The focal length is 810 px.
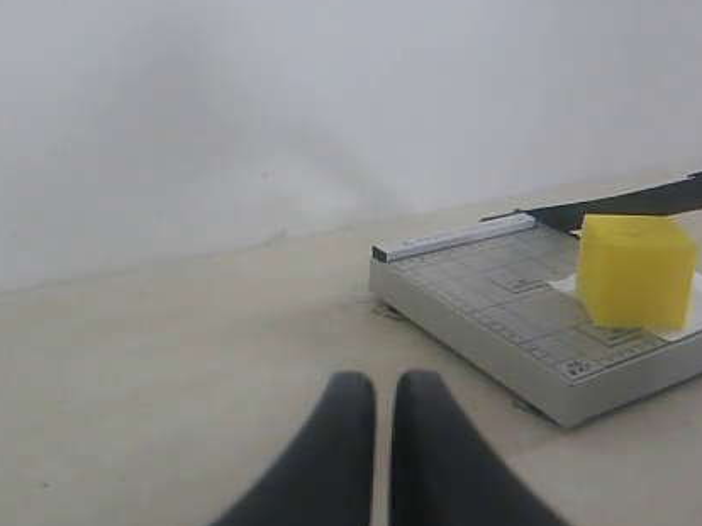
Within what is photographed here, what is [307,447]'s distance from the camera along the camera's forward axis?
0.093 meters

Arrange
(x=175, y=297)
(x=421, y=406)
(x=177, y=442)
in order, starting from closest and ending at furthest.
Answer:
1. (x=421, y=406)
2. (x=177, y=442)
3. (x=175, y=297)

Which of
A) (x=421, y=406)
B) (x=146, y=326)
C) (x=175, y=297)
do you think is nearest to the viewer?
(x=421, y=406)

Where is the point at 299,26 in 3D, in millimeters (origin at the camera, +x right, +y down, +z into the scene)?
(-45, -205, 705)

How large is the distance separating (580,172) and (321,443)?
3.014 feet

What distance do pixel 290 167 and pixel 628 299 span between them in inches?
13.39

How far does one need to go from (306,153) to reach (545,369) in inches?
13.56

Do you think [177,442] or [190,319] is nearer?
[177,442]

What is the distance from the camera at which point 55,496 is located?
0.448 metres

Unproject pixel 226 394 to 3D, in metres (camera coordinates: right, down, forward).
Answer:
(-0.081, 0.085, 0.538)

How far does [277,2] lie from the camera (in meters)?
0.687

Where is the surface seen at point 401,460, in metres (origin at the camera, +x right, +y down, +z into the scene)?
(0.006, 0.024, 0.101)

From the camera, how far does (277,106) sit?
0.722 meters

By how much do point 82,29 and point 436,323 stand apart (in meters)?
0.342

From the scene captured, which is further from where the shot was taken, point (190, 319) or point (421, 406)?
point (190, 319)

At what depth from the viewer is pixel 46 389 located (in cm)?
54.1

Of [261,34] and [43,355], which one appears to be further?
[261,34]

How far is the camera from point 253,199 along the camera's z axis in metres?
0.747

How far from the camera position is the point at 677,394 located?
0.545 m

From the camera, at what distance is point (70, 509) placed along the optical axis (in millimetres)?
438

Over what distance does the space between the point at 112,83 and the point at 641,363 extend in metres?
0.442

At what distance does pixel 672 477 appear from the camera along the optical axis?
18.38 inches

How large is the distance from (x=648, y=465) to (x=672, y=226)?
0.173 meters
